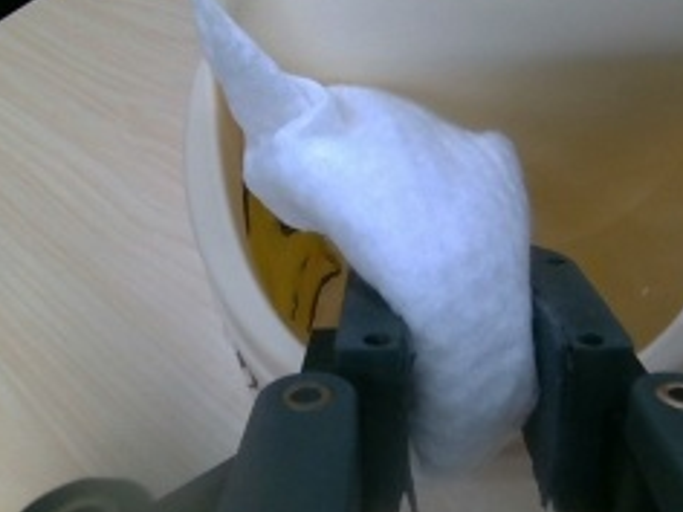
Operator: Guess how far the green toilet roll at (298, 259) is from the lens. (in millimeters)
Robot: The camera can't see the green toilet roll from here.
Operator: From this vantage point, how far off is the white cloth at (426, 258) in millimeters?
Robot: 84 millimetres
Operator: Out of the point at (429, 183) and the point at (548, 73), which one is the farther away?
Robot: the point at (548, 73)
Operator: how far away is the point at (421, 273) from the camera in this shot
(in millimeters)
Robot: 84 millimetres
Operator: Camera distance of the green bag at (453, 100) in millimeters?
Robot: I don't see a green bag.
